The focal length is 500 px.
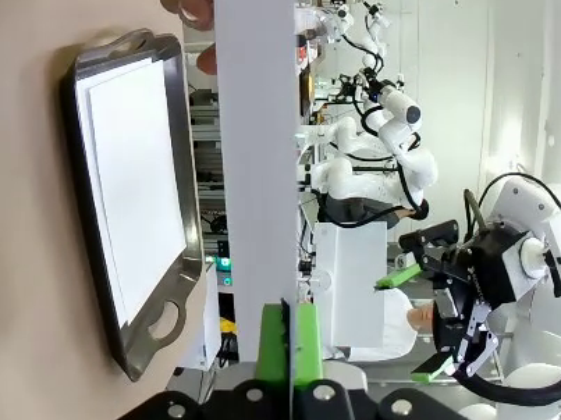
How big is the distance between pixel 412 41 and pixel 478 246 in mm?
4757

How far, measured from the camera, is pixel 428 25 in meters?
4.669

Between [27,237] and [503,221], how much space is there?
1.502ft

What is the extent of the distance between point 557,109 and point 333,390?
13.107 ft

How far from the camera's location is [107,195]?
53.8 centimetres

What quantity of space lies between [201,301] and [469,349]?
1.875 ft

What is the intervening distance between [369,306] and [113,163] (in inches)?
81.44

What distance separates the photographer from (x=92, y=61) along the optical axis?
1.533ft

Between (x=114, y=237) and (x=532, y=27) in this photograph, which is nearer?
(x=114, y=237)

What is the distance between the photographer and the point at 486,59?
15.389ft

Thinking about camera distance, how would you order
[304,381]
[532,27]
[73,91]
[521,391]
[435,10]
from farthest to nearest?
[435,10]
[532,27]
[521,391]
[73,91]
[304,381]

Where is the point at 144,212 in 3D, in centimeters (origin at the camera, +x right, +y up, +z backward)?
(-17.8, -0.4, -63.9)

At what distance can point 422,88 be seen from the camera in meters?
4.895

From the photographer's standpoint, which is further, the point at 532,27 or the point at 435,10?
the point at 435,10

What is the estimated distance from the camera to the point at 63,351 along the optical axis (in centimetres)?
46.4

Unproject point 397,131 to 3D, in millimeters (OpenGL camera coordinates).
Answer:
(478, 318, -1994)

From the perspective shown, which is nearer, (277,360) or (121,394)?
(277,360)

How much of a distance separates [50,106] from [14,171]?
0.081 meters

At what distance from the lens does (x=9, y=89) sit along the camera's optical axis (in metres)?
0.368

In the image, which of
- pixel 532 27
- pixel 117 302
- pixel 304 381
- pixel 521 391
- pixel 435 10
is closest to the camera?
pixel 304 381

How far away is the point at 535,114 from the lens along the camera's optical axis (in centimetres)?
387.7

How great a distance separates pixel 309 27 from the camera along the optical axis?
2.079 metres

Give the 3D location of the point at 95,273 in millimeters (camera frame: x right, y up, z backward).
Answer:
(-196, -69, -508)
